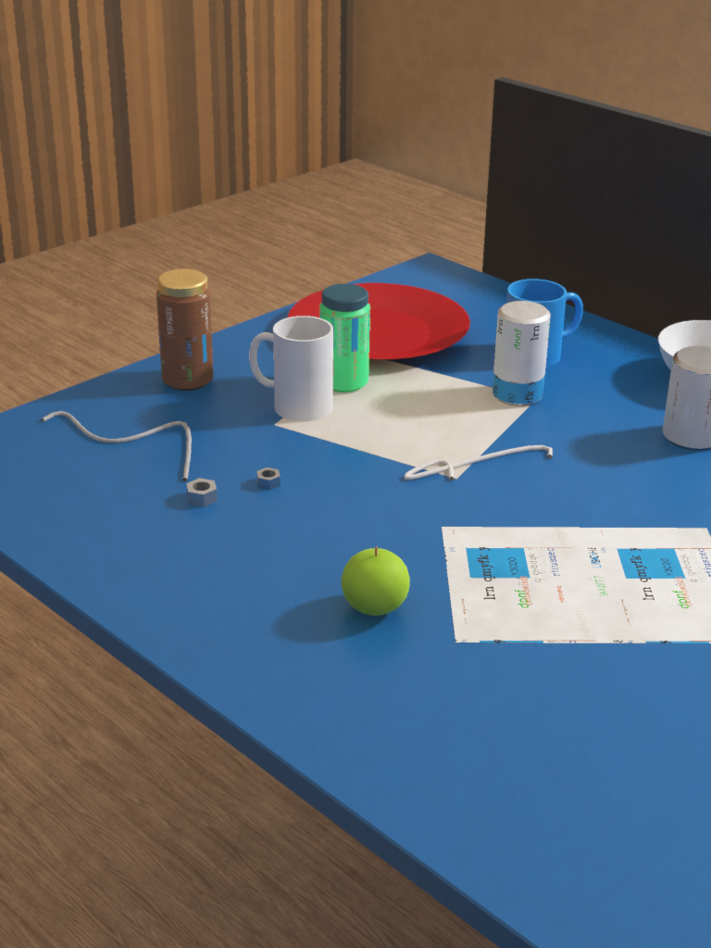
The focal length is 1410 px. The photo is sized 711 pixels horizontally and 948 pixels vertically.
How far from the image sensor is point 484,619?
142.3cm

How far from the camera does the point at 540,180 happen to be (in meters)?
2.25

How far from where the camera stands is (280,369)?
1754 mm

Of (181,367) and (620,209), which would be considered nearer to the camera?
(181,367)

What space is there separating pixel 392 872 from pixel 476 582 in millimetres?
969

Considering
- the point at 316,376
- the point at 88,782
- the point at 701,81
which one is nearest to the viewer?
the point at 316,376

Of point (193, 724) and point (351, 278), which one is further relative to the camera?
point (351, 278)

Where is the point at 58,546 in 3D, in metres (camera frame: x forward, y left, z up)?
(1.526, 0.321, -0.079)

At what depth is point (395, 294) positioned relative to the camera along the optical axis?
6.835 feet

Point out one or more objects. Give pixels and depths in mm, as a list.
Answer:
- mug [299, 367]: 1737 mm
- jar [348, 334]: 1797 mm

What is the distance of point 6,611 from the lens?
9.442 ft

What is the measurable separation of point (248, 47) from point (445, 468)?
351.2 cm

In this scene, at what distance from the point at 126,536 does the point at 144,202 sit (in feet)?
11.17

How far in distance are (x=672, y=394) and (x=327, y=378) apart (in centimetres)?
42.5

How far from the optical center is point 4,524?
5.126 feet

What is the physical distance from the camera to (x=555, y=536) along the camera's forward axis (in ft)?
5.11

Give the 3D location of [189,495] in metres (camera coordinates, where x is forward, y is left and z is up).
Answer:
(1.597, 0.188, -0.025)

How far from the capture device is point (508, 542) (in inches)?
60.87
